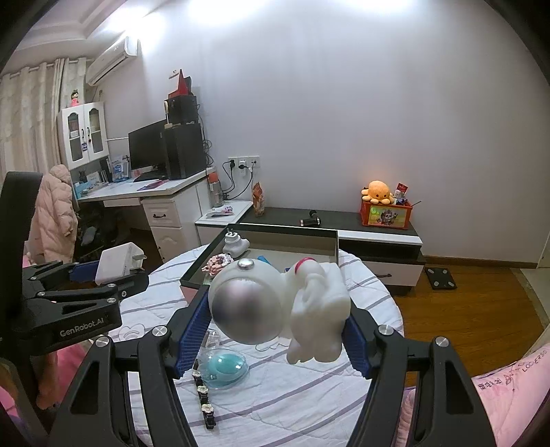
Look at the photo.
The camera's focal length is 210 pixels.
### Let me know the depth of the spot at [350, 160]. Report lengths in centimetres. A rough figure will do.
128cm

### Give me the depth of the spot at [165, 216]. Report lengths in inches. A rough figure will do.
48in

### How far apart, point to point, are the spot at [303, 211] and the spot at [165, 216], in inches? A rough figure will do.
36in

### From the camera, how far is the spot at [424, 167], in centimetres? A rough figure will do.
113cm

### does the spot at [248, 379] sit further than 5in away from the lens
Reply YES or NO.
YES

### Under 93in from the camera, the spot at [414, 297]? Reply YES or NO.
YES

